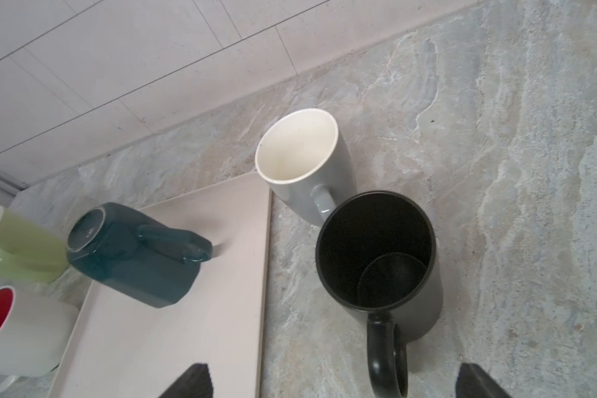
[request] If I wanted my jaws lined up with the white mug, how far would I slide sideways?
(a) left 14.1 inches
(b) right 14.1 inches
[reply] a
[request] How far in front of the end effector tip, along its axis, is the white mug?
(a) 7.0 inches
(b) 13.1 inches
(c) 24.5 inches
[reply] a
